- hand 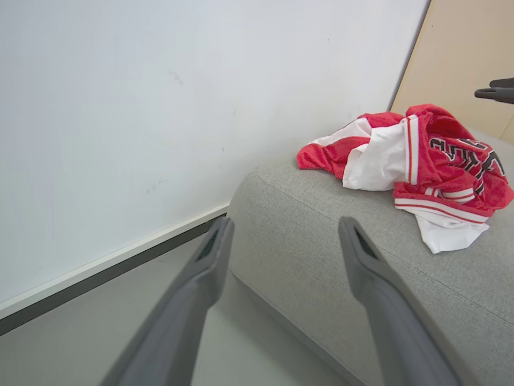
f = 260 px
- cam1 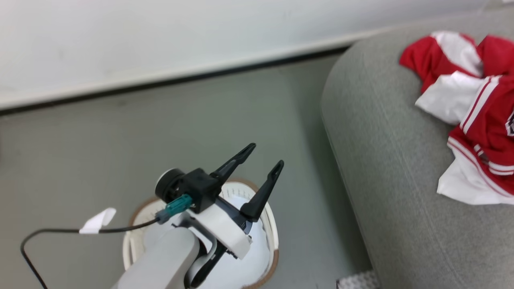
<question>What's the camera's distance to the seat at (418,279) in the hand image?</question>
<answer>31.5 centimetres, roughly.</answer>
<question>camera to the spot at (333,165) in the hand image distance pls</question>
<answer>44.8 centimetres from the camera.</answer>
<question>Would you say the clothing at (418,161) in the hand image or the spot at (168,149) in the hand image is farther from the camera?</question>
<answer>Probably the spot at (168,149) in the hand image.</answer>
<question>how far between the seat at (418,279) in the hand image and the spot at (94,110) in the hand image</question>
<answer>approx 56.0 centimetres</answer>
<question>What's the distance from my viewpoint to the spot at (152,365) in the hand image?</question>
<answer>That's 5.4 centimetres.</answer>
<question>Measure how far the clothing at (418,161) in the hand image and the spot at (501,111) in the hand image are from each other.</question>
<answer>The distance is about 123.5 centimetres.</answer>
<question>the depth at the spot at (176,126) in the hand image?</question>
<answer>I'd say 58.6 centimetres.</answer>
